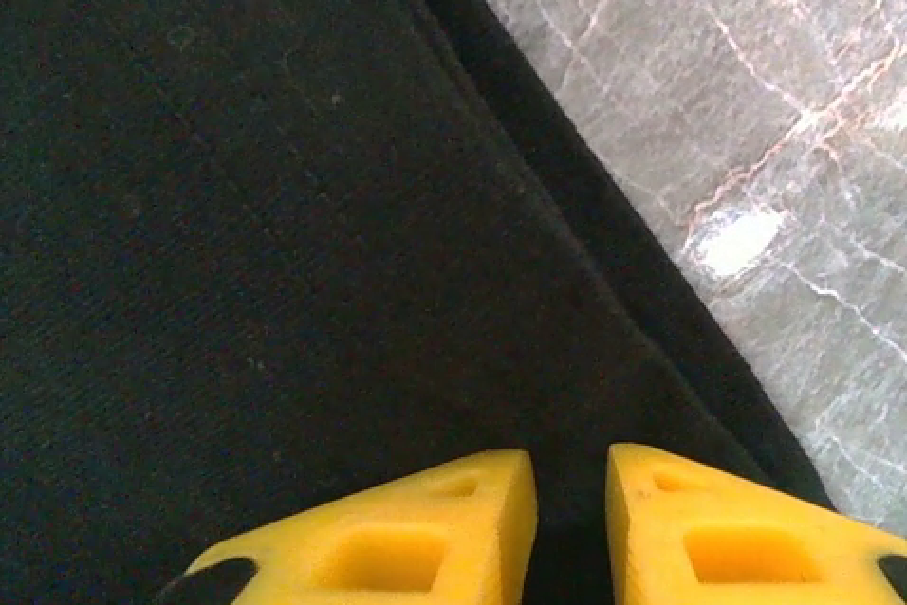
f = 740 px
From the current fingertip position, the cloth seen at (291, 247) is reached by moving thirty millimetres left, thirty-two millimetres up and two millimetres forward.
